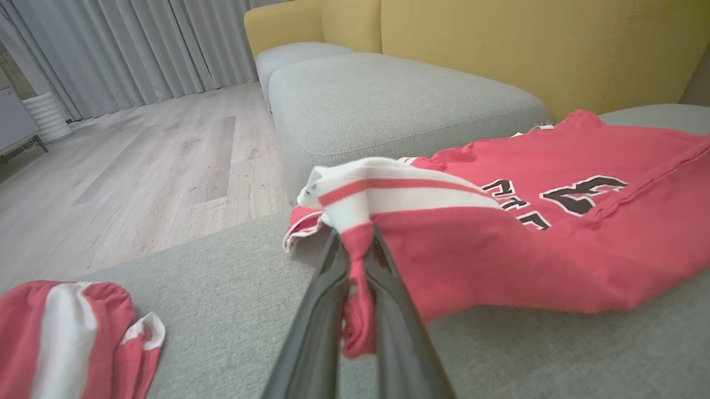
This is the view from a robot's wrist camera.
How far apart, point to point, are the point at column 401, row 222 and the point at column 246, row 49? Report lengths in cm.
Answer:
349.8 centimetres.
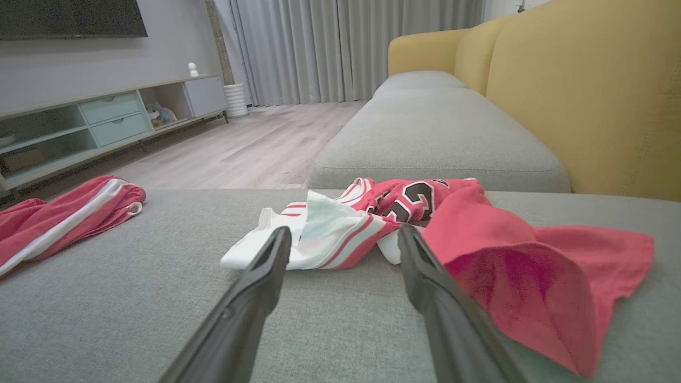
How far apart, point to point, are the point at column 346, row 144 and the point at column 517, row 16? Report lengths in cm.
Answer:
103.0 centimetres.
